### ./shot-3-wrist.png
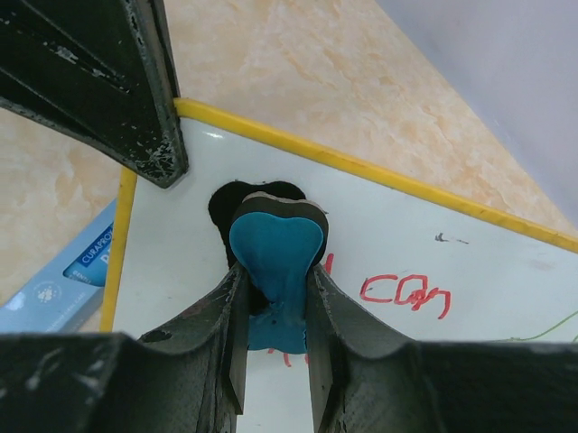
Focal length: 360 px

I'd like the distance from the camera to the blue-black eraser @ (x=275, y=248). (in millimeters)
about 123mm
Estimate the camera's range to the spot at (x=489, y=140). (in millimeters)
about 451mm
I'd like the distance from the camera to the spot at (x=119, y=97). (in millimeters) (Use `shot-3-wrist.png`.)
about 107mm
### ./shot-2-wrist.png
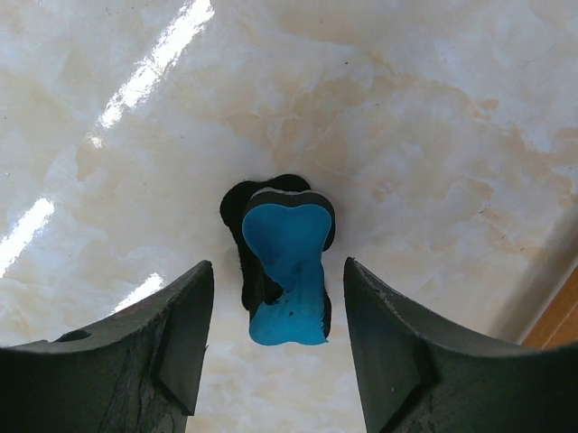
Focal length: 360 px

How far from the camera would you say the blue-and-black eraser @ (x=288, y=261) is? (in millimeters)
about 136mm
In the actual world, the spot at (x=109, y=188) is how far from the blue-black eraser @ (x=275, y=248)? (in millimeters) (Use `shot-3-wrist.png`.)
about 222mm
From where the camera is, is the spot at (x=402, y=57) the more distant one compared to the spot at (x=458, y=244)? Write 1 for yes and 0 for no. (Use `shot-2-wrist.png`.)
0
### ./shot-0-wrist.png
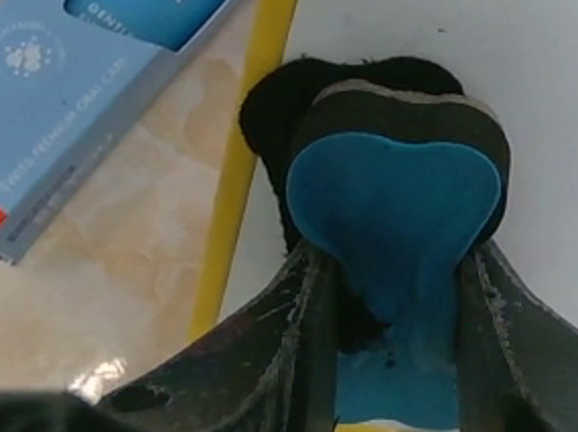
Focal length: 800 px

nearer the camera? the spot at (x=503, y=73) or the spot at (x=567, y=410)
the spot at (x=567, y=410)
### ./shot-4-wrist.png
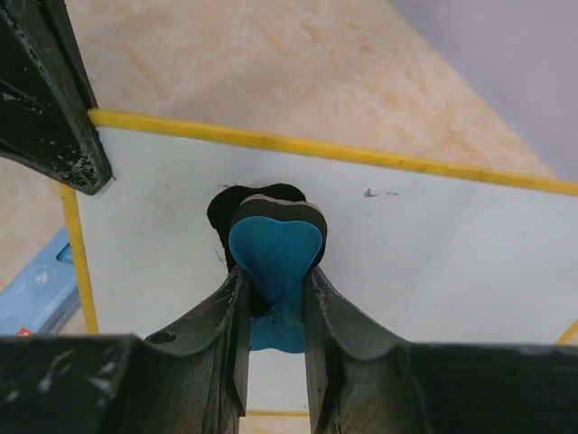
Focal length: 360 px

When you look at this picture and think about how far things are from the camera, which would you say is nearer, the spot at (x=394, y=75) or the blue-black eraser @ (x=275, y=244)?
the blue-black eraser @ (x=275, y=244)
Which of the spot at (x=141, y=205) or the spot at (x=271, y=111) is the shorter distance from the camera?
the spot at (x=141, y=205)
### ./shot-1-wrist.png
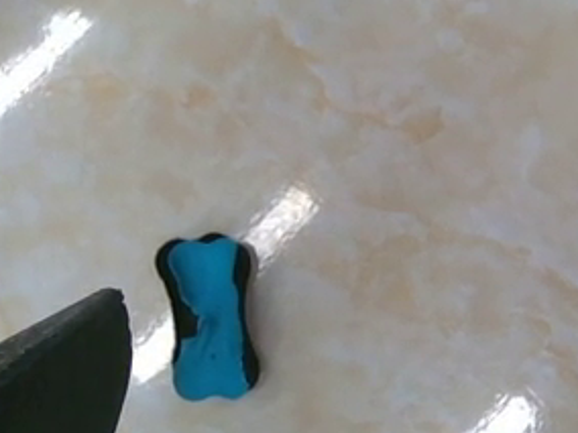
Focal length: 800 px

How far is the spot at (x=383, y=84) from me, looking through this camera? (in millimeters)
about 392mm
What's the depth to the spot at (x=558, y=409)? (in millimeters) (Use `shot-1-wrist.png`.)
about 370mm
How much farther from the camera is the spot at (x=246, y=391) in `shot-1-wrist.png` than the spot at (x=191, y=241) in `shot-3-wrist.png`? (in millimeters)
222mm
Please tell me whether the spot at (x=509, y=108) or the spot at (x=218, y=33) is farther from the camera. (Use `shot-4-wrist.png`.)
the spot at (x=509, y=108)
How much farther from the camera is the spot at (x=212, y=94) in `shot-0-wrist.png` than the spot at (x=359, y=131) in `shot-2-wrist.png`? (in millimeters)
96mm
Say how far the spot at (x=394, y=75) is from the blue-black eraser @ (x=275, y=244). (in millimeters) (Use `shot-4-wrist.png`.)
about 384mm
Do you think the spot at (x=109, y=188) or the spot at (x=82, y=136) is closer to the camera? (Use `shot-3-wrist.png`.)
the spot at (x=82, y=136)
